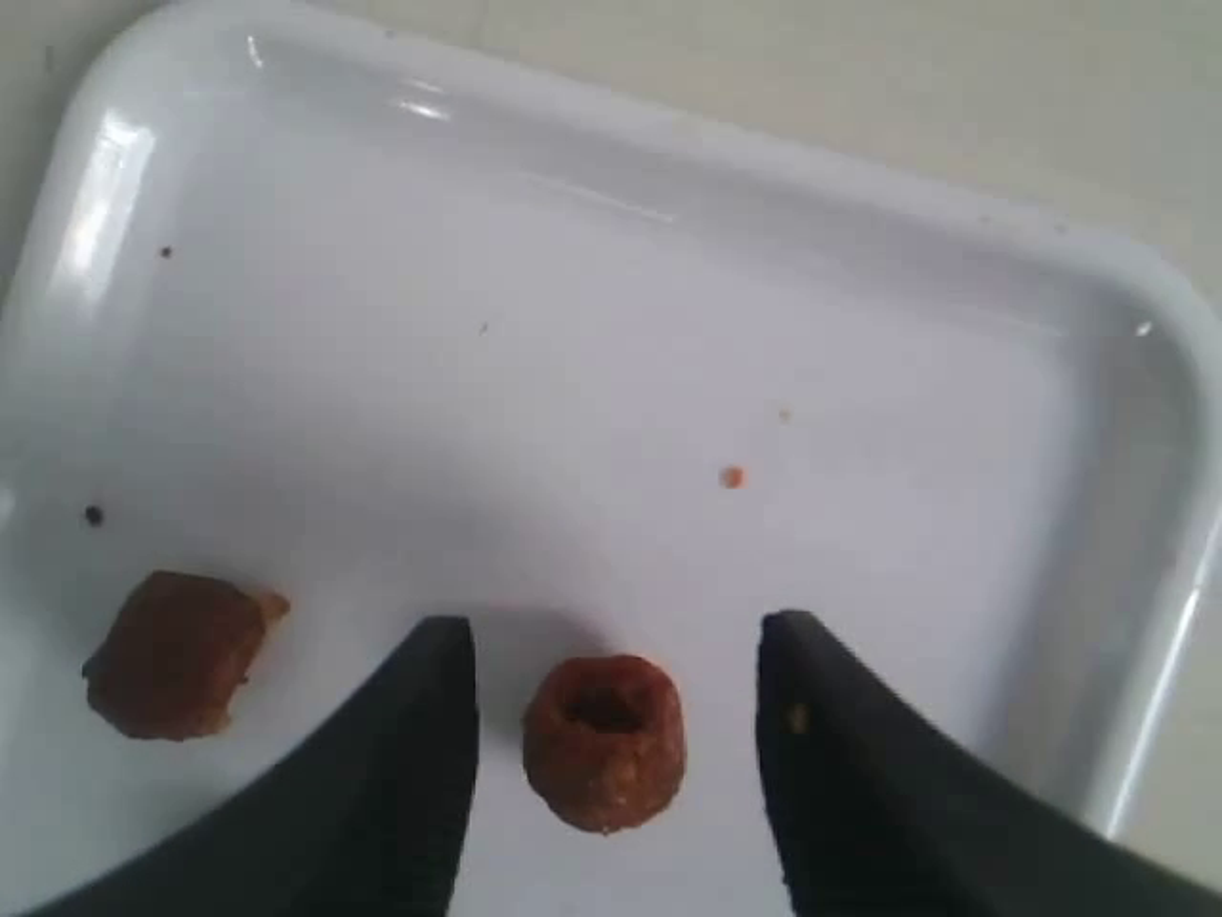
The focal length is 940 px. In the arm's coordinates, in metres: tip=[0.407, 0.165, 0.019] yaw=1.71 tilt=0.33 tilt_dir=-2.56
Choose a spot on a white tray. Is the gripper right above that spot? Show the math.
White tray: at (455, 342)
Where the gripper would land: (645, 613)
Error right in the image ≈ -0.034 m
Error up in the image ≈ 0.044 m
Image right, in the arm's axes = (cos(yaw), sin(yaw)) = (cos(1.71), sin(1.71)) = (-0.139, 0.990)
Image up, in the arm's axes = (-sin(yaw), cos(yaw)) = (-0.990, -0.139)
Move = error right × image right + error up × image up = -0.034 × (-0.139, 0.990) + 0.044 × (-0.990, -0.139) = (-0.039, -0.040) m
Target = tip + move = (0.407, 0.165) + (-0.039, -0.040) = (0.368, 0.125) m
Length of the move = √((-0.039)² + (-0.040)²) = 0.056 m
Lined up (within 0.02 m)? 0.056 ≥ 0.02, so no
